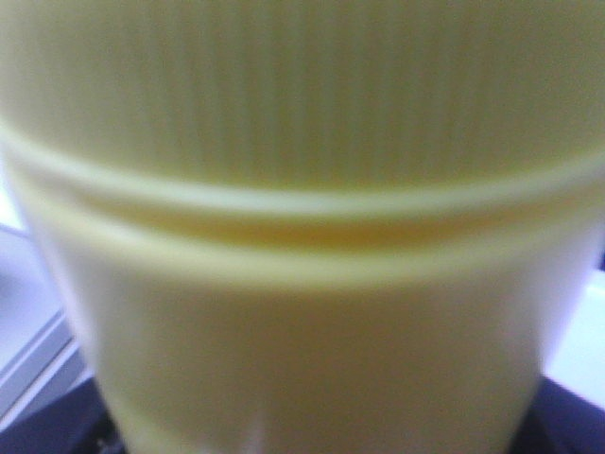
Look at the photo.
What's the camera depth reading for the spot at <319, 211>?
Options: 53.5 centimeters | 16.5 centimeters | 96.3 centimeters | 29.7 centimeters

16.5 centimeters

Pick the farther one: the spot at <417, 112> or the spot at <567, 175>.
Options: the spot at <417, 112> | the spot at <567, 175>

the spot at <567, 175>

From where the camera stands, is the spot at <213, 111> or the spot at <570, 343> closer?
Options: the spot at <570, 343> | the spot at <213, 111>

the spot at <213, 111>

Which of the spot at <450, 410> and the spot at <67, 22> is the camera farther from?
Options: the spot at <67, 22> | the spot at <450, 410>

the spot at <67, 22>

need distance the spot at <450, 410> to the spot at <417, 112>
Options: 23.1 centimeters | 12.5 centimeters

12.5 centimeters

